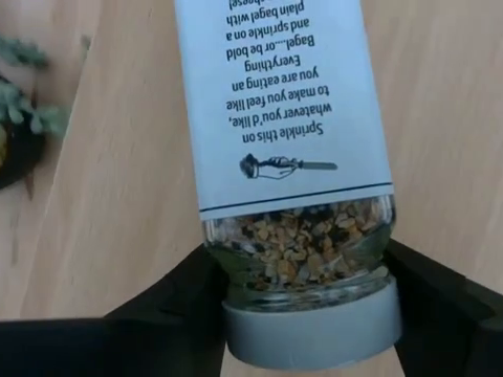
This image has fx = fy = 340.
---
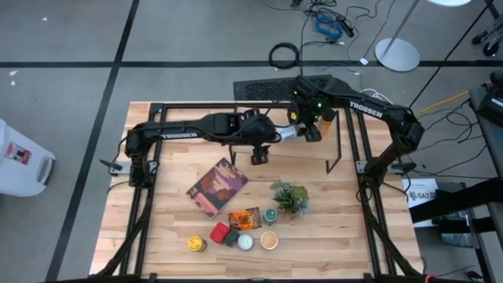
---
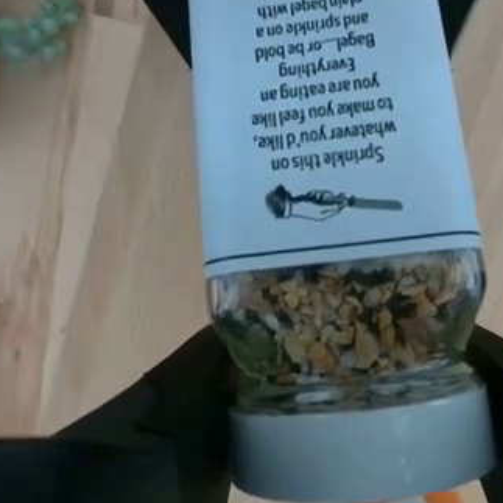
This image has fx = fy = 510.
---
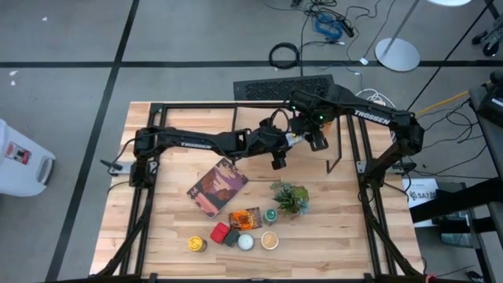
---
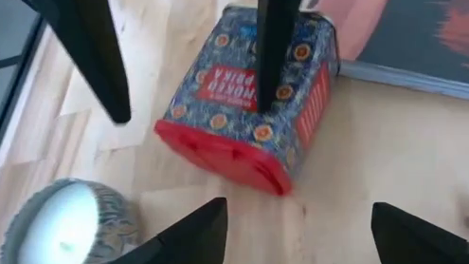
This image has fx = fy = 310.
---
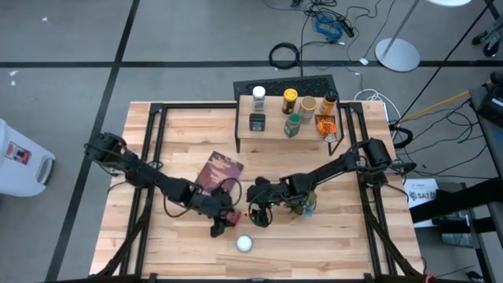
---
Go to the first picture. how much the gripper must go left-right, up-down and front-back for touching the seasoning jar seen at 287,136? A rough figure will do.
left 1 centimetre; up 4 centimetres; back 2 centimetres

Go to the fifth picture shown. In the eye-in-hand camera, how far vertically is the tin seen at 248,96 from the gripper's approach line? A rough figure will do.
up 3 centimetres

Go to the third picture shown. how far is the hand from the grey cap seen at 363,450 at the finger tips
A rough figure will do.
4 centimetres

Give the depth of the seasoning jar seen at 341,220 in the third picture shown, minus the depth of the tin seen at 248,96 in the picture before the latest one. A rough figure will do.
-6 centimetres

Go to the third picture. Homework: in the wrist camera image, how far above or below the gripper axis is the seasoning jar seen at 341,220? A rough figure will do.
up 3 centimetres

